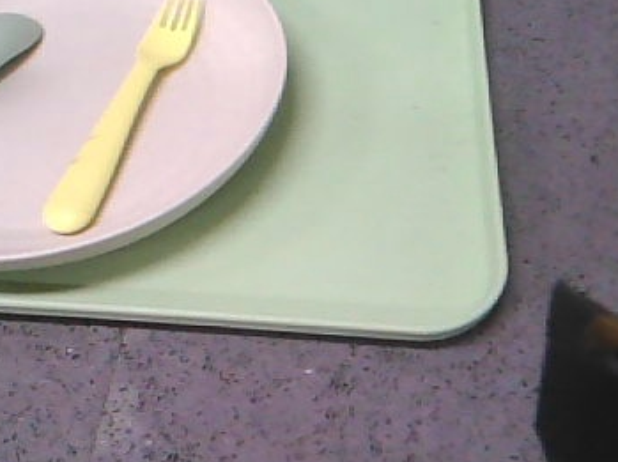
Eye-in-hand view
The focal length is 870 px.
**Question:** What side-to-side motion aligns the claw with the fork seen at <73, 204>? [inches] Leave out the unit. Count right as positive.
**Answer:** -3.0

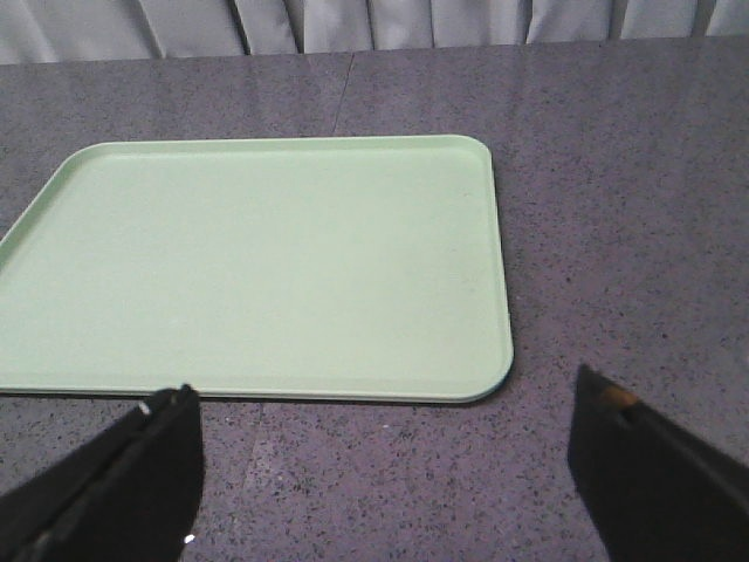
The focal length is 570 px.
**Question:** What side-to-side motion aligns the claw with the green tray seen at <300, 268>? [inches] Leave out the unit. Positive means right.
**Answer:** -2.2

